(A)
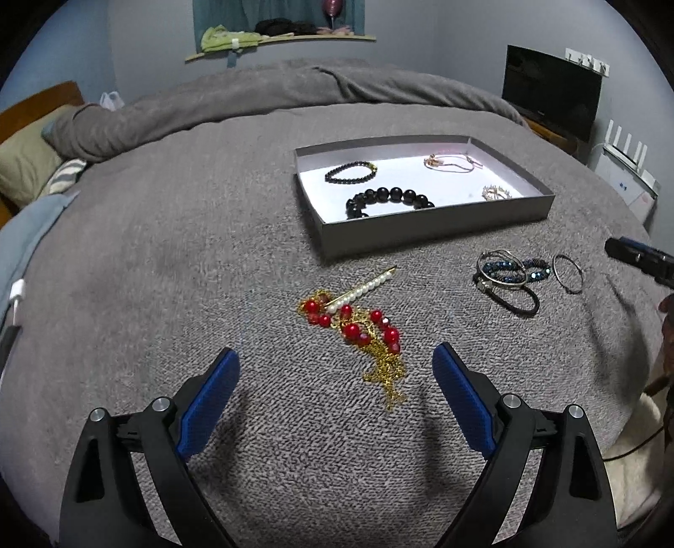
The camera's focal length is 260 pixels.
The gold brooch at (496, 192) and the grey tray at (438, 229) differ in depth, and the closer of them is the grey tray.
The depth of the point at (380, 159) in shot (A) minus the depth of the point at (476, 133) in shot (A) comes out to -13.8 cm.
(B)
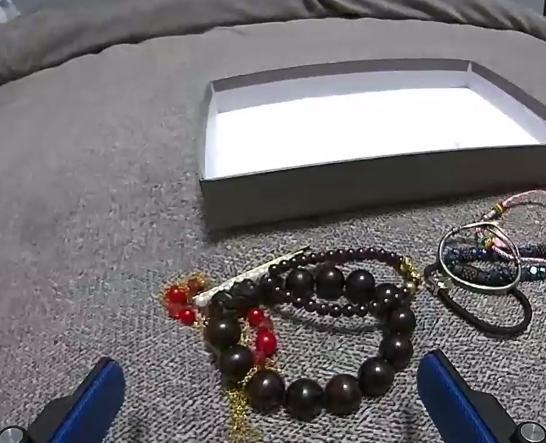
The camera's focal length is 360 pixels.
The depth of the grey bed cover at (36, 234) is 23.4 cm.
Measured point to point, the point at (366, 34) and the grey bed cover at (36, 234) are 58.3 cm apart.
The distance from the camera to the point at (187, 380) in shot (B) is 13.6 cm.
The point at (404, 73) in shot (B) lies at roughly 34.2 cm from the camera.
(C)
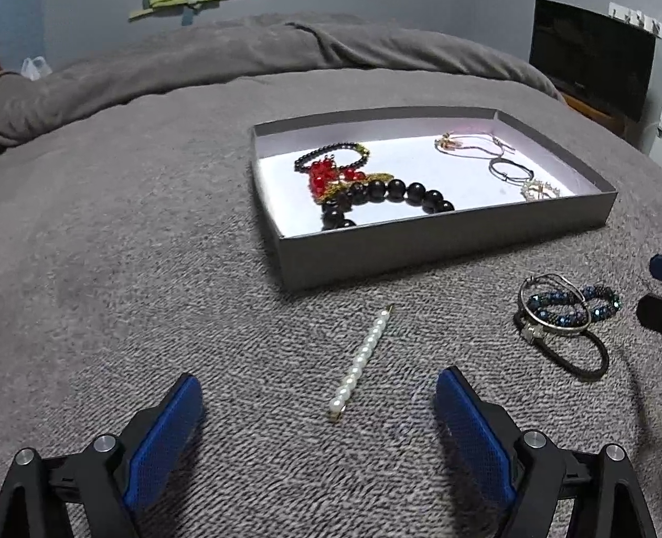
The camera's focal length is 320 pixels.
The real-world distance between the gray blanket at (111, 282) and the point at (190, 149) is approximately 20.4 cm.
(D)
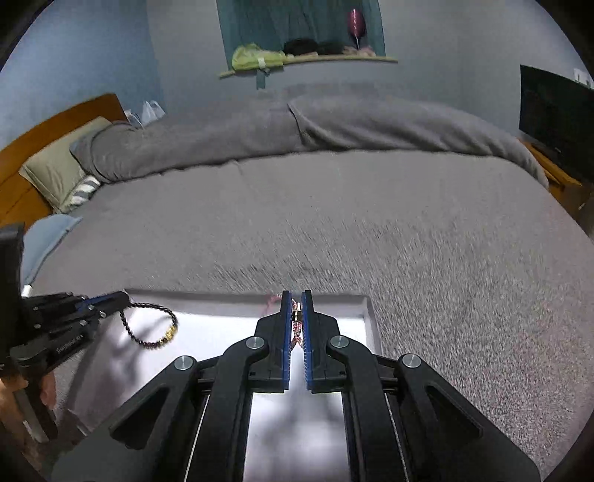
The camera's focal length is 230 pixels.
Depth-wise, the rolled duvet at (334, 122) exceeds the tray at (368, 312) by 33.1 cm.
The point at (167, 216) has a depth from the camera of 41.5 cm.
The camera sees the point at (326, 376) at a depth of 6.6 cm.
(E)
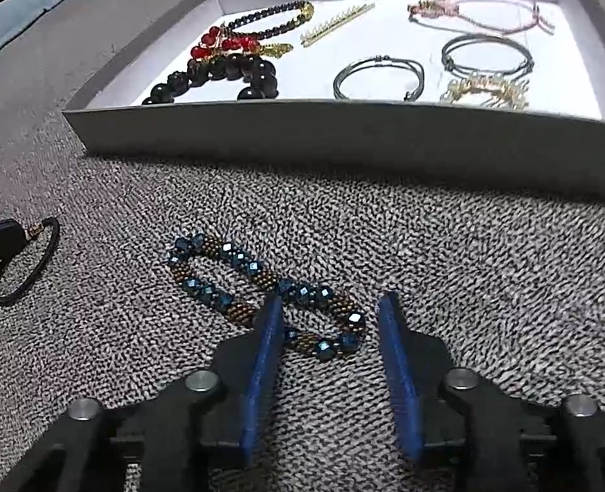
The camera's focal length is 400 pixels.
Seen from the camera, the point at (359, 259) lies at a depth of 13.0 cm.
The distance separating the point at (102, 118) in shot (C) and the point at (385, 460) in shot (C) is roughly 73.5 cm.
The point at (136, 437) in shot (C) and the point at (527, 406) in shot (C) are 14.5 cm apart.
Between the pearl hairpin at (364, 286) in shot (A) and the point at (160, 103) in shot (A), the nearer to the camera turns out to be the pearl hairpin at (364, 286) in shot (A).
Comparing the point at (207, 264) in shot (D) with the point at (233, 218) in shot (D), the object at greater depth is the point at (233, 218) in shot (D).
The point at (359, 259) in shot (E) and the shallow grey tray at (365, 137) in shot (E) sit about 4.4 cm from each other.
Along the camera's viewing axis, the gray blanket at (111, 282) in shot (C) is 17.6 cm out.
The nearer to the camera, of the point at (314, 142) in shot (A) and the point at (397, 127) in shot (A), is the point at (314, 142) in shot (A).
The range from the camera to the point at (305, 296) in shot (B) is 16.8 cm.
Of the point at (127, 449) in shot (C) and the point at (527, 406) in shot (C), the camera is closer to the point at (127, 449) in shot (C).
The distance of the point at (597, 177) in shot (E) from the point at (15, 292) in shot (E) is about 25.5 cm.
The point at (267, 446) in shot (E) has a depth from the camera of 10.3 cm.
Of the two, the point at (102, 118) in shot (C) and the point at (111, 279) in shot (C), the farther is the point at (102, 118) in shot (C).
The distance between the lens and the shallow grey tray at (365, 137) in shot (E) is 13.6 cm.
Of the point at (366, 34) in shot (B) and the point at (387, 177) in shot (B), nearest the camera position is the point at (387, 177) in shot (B).
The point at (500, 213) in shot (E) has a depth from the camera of 12.4 cm.
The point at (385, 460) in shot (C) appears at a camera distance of 10.1 cm.
